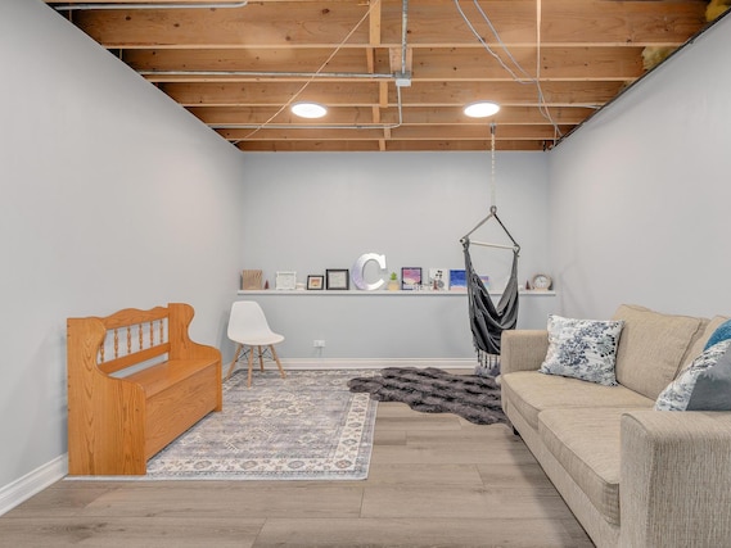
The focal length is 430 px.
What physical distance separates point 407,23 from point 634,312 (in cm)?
213

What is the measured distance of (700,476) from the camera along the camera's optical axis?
3.87 feet

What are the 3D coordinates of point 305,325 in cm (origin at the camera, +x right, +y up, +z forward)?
(-63, -54, 455)

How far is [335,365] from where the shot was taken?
4532 mm

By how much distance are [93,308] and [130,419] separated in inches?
26.6

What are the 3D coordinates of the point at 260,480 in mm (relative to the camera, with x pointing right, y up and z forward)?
(-519, -1023, 2166)

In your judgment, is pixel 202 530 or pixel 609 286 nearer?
pixel 202 530

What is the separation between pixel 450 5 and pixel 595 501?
2.51 meters

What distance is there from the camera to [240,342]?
3.89 meters

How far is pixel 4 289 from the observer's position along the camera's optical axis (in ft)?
6.42

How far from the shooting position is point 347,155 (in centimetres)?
468

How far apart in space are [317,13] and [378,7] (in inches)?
18.2

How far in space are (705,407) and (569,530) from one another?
75cm

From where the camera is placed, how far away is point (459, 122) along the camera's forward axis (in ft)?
12.2

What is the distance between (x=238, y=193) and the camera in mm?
4571

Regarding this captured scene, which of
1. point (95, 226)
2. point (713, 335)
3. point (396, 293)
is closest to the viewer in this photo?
point (713, 335)

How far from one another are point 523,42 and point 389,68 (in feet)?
2.84

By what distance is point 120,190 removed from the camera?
271 centimetres

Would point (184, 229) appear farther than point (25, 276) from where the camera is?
Yes

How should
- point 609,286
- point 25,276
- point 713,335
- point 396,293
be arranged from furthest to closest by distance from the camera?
1. point 396,293
2. point 609,286
3. point 25,276
4. point 713,335

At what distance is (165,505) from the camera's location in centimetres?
196

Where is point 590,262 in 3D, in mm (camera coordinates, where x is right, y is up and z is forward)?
(1889, 98, 3590)

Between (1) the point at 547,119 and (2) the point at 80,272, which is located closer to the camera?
(2) the point at 80,272
